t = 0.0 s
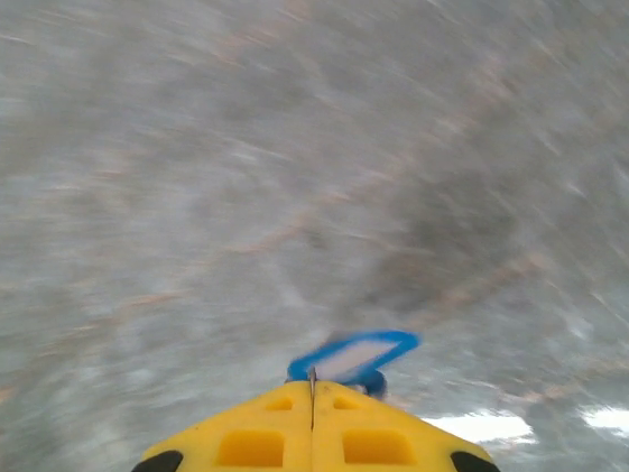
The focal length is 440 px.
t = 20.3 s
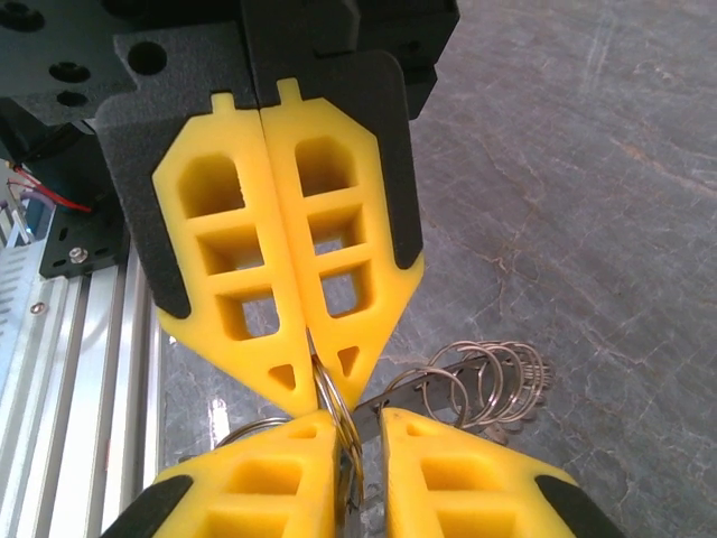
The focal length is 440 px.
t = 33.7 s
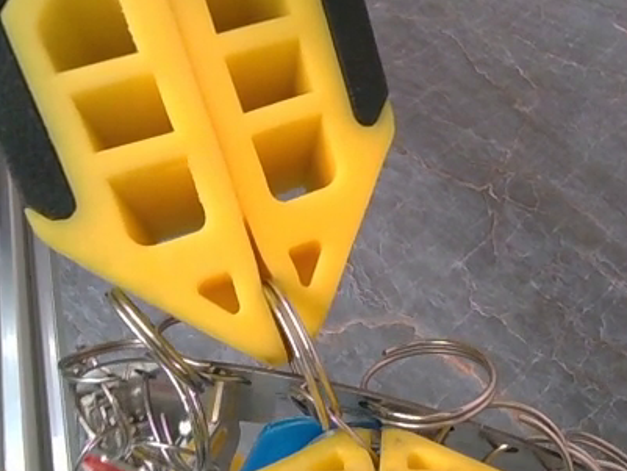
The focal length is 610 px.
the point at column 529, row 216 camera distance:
31.9 centimeters
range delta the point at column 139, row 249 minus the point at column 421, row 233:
-24.2 centimeters
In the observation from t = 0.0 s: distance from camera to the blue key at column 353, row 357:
15.3 centimeters
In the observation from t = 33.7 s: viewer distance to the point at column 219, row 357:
30.9 centimeters
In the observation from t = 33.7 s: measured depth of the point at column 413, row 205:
33.9 centimeters
